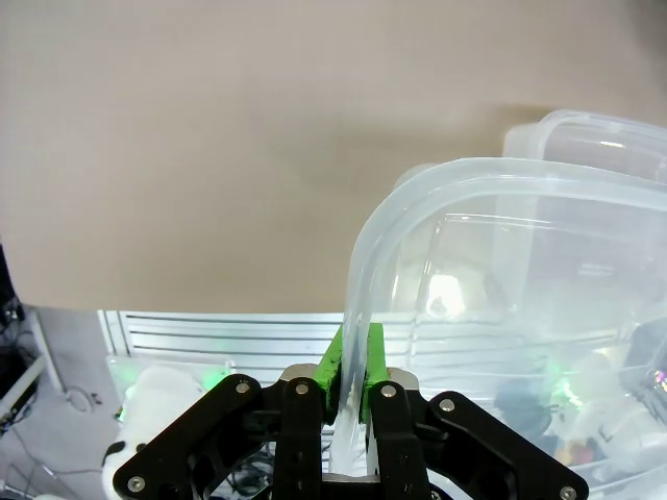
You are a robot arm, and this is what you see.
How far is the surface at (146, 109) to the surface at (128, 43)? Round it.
8 centimeters
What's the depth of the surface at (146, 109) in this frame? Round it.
32 centimeters
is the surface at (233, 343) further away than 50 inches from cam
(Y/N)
N
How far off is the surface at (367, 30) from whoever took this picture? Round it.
31 centimeters
